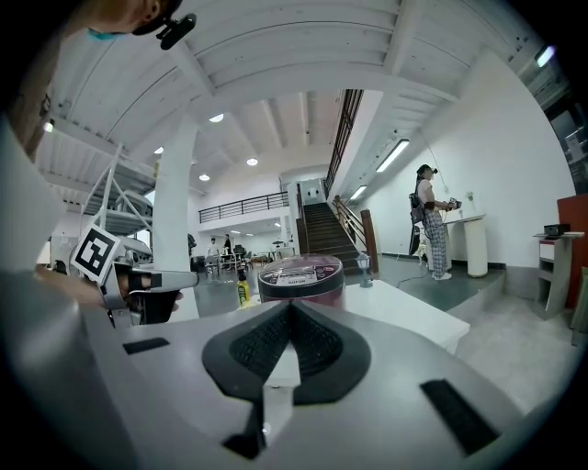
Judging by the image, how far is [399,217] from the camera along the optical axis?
10.251ft

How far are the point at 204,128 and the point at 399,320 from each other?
7560 millimetres

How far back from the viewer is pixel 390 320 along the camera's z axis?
14.25 inches

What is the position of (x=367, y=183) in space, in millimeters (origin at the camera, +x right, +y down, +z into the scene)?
(2492, -1718, 4273)

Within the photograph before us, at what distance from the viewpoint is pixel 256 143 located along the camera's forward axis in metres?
6.360

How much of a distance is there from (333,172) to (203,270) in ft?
22.972

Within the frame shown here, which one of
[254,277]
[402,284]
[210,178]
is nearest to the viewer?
[402,284]

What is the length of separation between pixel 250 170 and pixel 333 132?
16.496 ft

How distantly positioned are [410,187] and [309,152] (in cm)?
601.3

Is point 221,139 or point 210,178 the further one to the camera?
point 210,178

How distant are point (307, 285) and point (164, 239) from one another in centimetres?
124.8

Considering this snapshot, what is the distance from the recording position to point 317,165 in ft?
23.382

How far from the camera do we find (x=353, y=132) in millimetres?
2174

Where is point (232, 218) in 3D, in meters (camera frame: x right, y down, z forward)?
(-3.391, -0.847, 7.291)

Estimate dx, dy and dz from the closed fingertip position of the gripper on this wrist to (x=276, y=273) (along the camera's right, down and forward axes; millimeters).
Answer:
(-40, 50, 243)

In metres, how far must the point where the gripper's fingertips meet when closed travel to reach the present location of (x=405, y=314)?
0.526

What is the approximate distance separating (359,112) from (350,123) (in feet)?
2.775

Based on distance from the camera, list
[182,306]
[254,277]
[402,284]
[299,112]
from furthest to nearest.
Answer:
1. [299,112]
2. [254,277]
3. [402,284]
4. [182,306]

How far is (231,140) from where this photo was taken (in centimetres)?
563.7

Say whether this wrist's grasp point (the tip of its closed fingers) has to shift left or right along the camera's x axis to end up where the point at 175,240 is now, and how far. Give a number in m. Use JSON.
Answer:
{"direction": "left", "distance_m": 1.023}

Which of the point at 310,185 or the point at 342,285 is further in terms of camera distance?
the point at 310,185

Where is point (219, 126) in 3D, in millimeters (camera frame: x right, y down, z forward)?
(-3183, -4556, 4594)

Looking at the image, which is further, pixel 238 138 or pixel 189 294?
pixel 238 138

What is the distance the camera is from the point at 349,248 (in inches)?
131.90

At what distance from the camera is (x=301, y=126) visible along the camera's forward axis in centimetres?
568.3

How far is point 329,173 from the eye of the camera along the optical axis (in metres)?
5.548

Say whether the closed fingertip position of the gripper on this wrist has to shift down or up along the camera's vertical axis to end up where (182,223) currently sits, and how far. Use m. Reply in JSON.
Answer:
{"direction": "up", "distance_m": 0.143}
